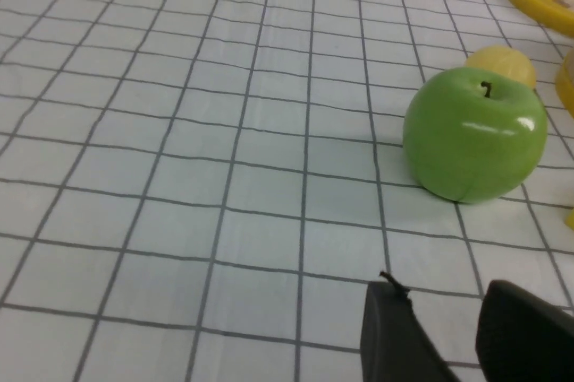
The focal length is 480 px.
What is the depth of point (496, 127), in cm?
25.6
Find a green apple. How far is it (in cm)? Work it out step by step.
Position in the image: (475, 122)
Opposite edges: (455, 200), (491, 72)
Apparent size = √((491 - 455)² + (200 - 72)²) = 133 px
True size ≈ 7.6 cm
Depth = focal length · true size / apparent size = 480 · 7.6 / 133 = 27.4 cm
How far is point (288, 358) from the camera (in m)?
0.22
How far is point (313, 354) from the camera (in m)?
0.22
